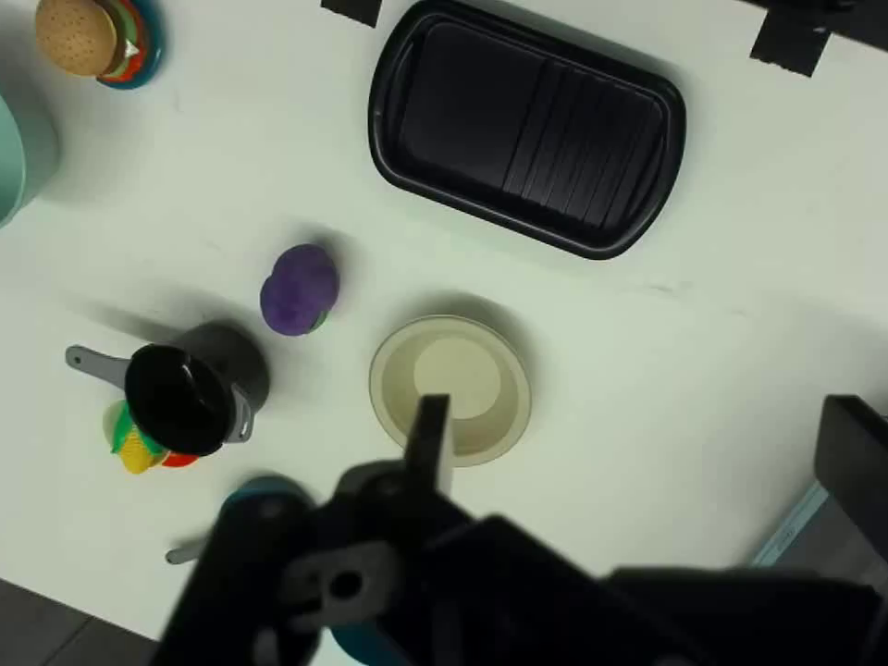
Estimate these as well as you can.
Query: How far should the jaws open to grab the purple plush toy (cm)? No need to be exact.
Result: 6
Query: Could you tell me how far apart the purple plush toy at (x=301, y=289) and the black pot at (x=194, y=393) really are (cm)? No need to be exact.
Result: 17
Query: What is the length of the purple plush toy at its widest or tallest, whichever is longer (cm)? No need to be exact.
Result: 9
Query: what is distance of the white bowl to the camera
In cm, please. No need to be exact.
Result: 67
